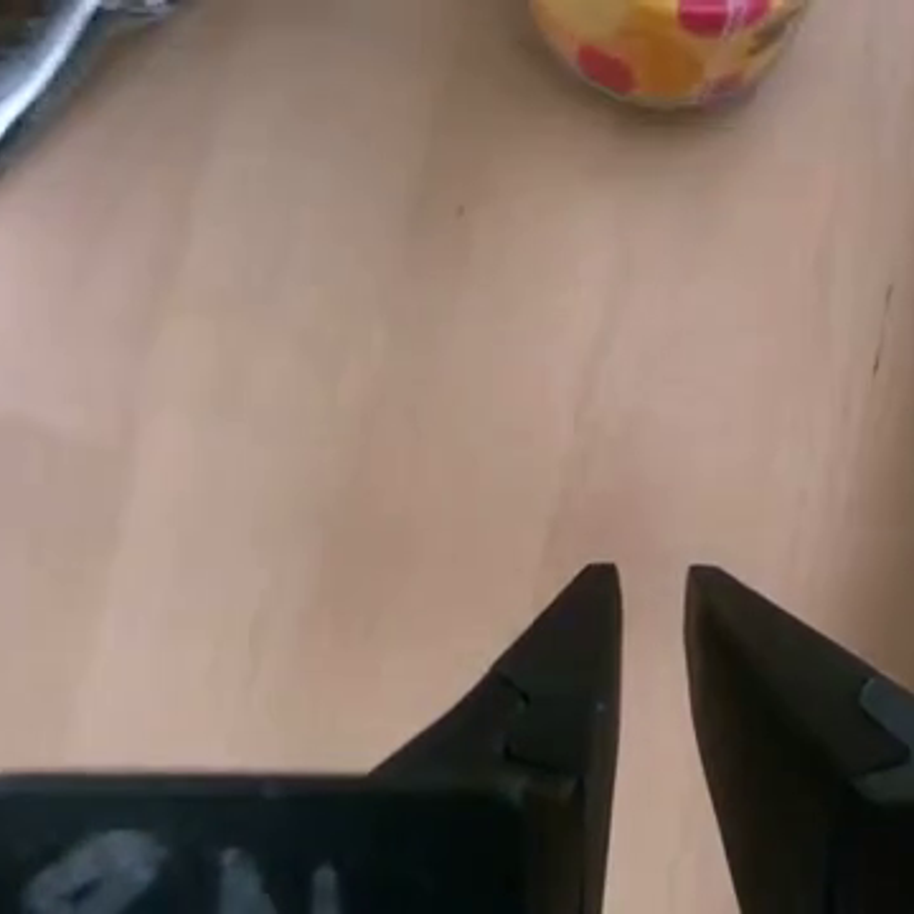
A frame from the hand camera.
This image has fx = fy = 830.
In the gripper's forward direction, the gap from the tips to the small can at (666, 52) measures 73 millimeters.
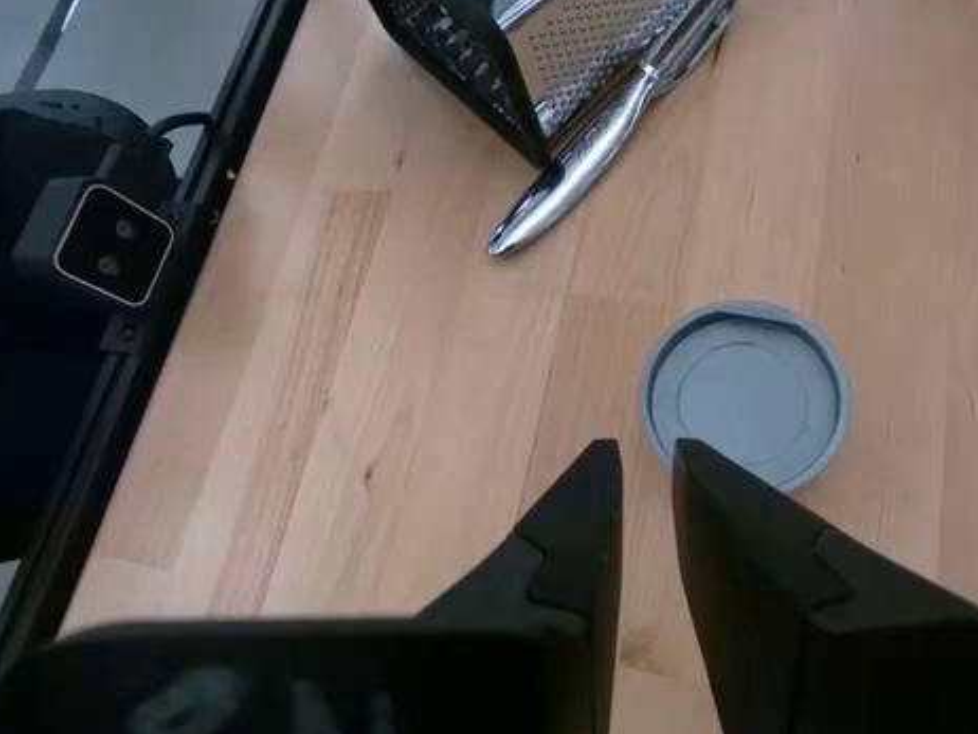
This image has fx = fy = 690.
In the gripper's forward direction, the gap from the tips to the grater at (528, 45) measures 177 millimeters.
